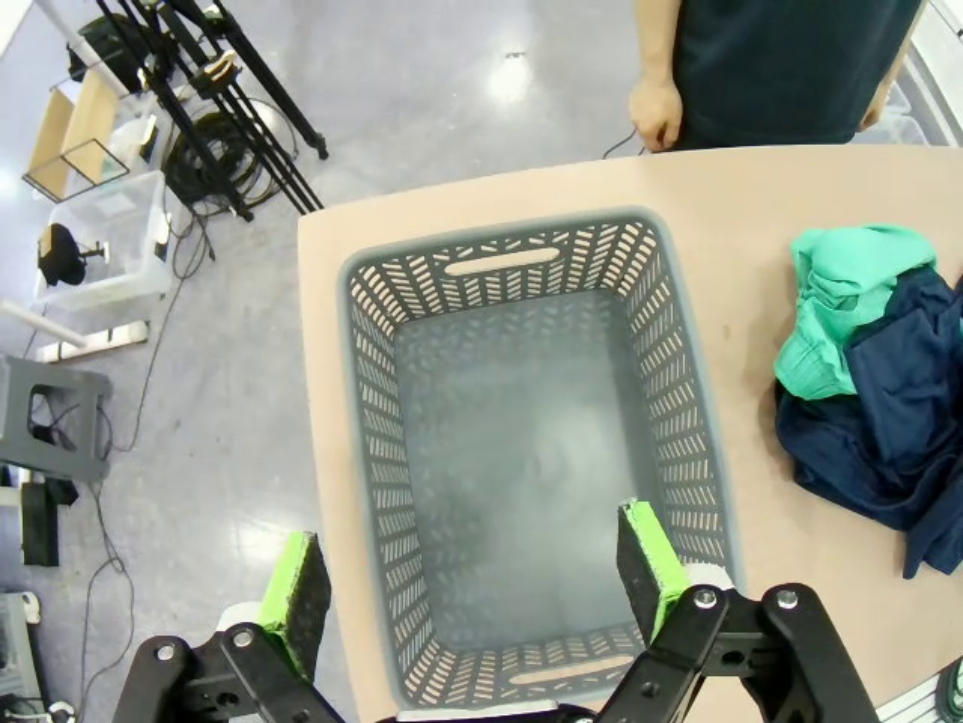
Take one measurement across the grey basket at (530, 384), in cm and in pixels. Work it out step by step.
Physical size ≈ 21.9 cm
Edges: (367, 487), (713, 438)
Size in pixels = √((713 − 367)² + (487 − 438)²) = 349 px
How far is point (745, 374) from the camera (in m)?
0.441
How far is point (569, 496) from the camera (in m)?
0.425
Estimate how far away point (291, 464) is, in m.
1.325
